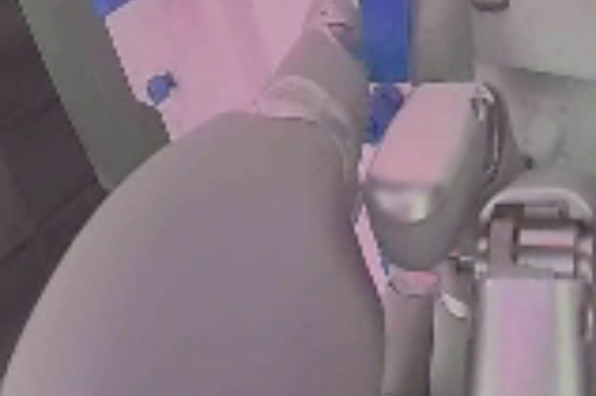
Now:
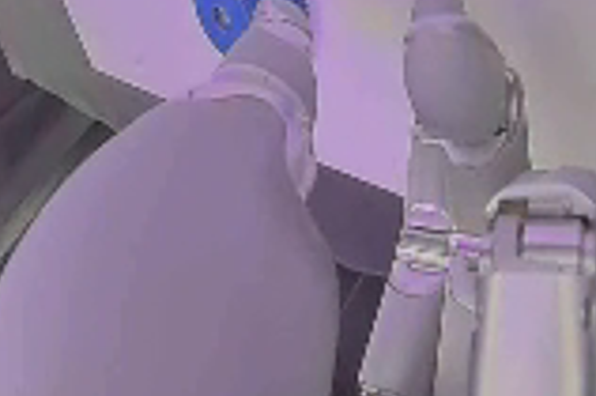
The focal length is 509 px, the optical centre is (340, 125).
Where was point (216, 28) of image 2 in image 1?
hidden
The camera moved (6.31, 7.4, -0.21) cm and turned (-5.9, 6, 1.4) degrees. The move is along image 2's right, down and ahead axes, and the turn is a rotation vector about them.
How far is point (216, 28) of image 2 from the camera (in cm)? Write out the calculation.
Match in image 1: hidden, so can't triangulate
Estimated depth: about 21.7 cm
